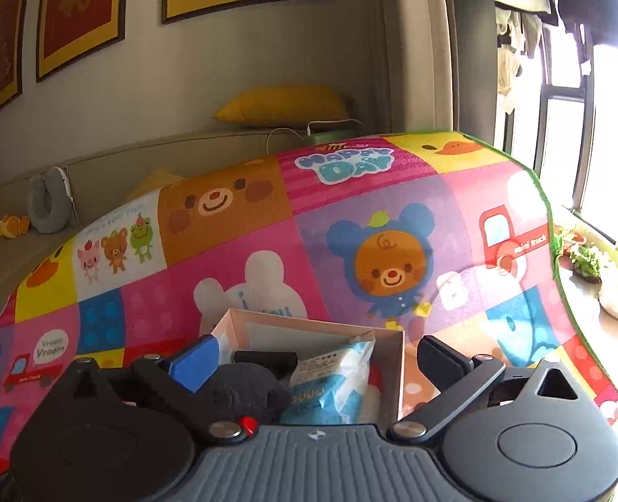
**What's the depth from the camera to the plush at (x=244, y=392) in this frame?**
24.0 cm

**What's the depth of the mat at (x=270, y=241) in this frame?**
38.2 cm

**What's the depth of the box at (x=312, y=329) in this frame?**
32.5 cm

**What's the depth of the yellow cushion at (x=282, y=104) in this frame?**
85.4 cm

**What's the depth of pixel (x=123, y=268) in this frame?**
41.9 cm

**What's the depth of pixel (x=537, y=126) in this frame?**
221.2 cm

